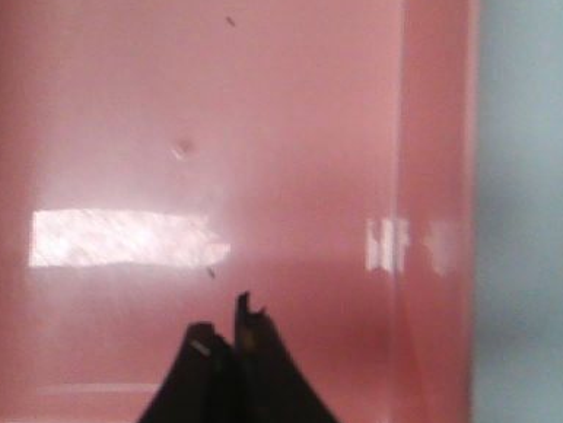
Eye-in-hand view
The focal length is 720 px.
The image puts pixel (382, 31) at a depth of 14.8 inches.
The z-distance from the camera to pixel (406, 213) is 14.1 inches.
Pixel (390, 349) and pixel (406, 213) sit about 2.8 inches from each other.
